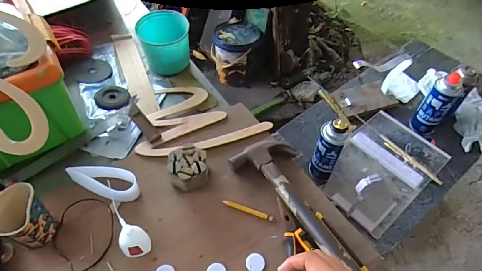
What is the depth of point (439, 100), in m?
0.855
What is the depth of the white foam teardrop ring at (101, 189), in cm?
60.8
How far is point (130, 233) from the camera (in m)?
0.488
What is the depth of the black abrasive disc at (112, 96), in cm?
77.5
